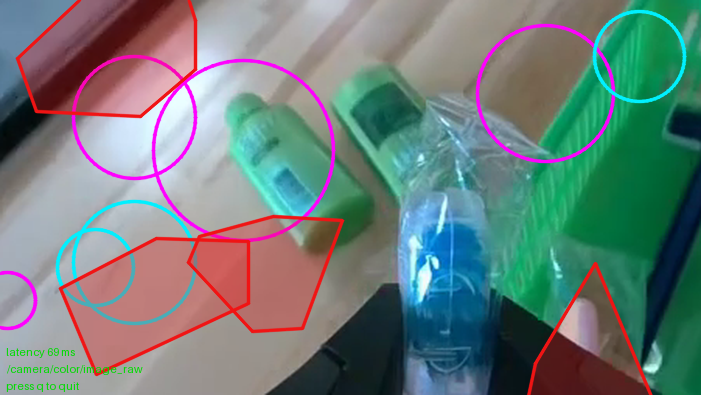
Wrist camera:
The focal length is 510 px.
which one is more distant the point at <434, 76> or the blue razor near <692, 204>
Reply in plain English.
The point at <434, 76> is deeper.
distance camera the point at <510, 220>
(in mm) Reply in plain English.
101 millimetres.
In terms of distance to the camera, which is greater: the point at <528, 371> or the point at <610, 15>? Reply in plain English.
It's the point at <610, 15>.
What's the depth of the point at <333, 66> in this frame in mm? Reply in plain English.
I'd estimate 296 millimetres.
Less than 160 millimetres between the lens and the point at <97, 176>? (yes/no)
no
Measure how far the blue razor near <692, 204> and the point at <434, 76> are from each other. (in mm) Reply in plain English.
Straight line: 140 millimetres.
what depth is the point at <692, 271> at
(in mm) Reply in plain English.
Maybe 178 millimetres.
